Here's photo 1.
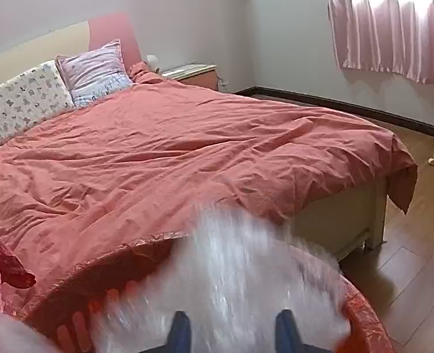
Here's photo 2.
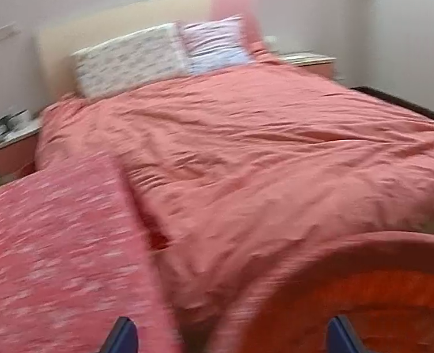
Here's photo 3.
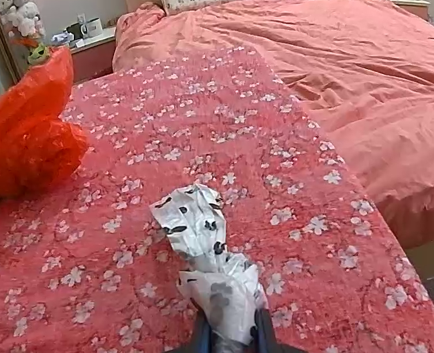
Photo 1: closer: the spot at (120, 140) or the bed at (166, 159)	the bed at (166, 159)
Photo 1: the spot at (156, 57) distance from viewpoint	2.73 m
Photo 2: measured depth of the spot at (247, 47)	2.41 m
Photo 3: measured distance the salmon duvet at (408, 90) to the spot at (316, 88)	0.25 m
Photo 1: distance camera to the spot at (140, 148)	1.27 m
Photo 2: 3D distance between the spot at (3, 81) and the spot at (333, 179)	2.28 m
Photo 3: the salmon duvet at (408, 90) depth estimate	0.84 m
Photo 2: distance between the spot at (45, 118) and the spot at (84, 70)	0.39 m
